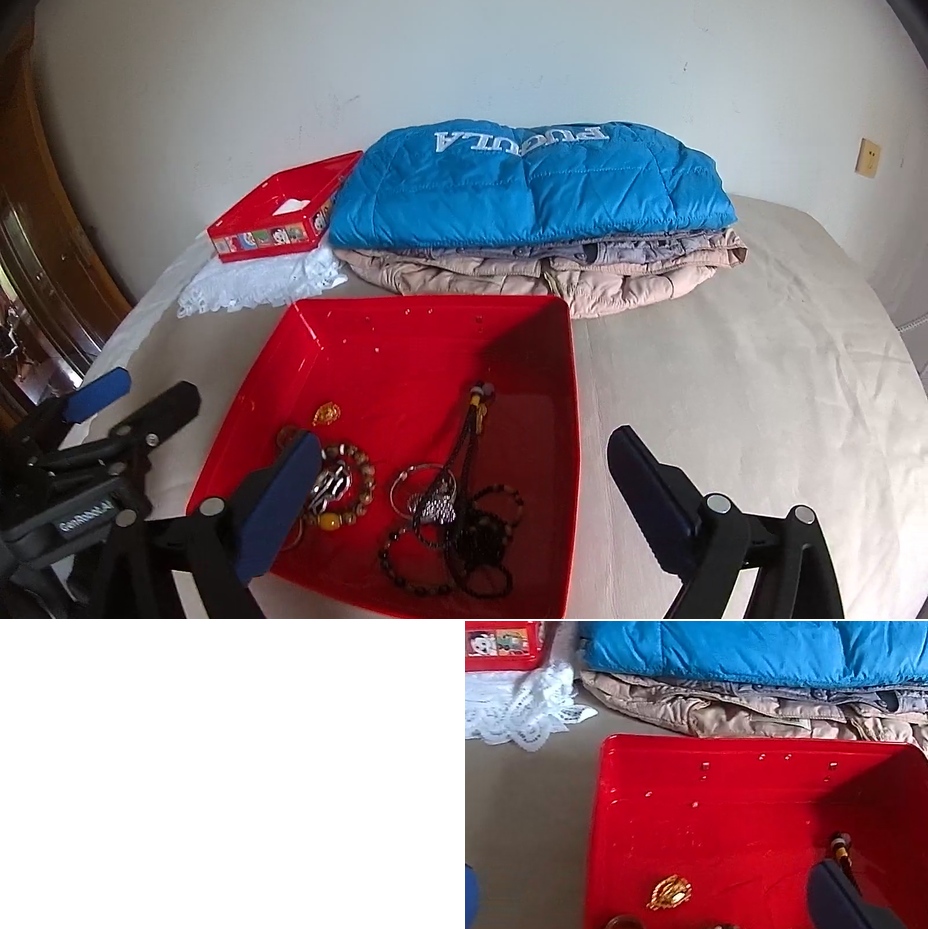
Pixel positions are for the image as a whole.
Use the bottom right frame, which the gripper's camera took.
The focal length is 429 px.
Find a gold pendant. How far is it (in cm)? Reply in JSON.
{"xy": [670, 892], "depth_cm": 26.8}
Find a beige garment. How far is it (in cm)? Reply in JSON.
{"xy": [780, 714], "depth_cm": 38.8}
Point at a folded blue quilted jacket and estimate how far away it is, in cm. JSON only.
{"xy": [780, 623], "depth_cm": 37.0}
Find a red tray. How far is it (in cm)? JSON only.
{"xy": [780, 776], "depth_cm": 31.5}
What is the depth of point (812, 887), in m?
0.106
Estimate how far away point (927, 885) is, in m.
0.258
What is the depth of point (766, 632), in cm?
36.8
